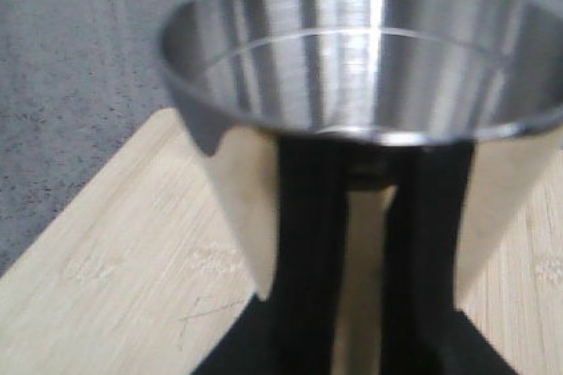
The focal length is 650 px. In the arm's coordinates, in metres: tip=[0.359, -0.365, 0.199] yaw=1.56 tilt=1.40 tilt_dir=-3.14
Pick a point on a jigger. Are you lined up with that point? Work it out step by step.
Jigger: pixel (377, 112)
Spot straight below the gripper: (351, 315)
Gap right in the image ≈ 0.005 m
Gap up in the image ≈ 0.002 m
Image right, in the arm's axes = (cos(yaw), sin(yaw)) = (cos(1.56), sin(1.56)) = (0.011, 1.000)
Image up, in the arm's axes = (-sin(yaw), cos(yaw)) = (-1.000, 0.011)
Move = gap right × image right + gap up × image up = 0.005 × (0.011, 1.000) + 0.002 × (-1.000, 0.011) = (-0.002, 0.005) m
New position = tip + move = (0.359, -0.365) + (-0.002, 0.005) = (0.357, -0.360) m
Length of the move = √((-0.002)² + 0.005²) = 0.005 m
Lined up (within 0.02 m)? 0.005 < 0.02, so yes
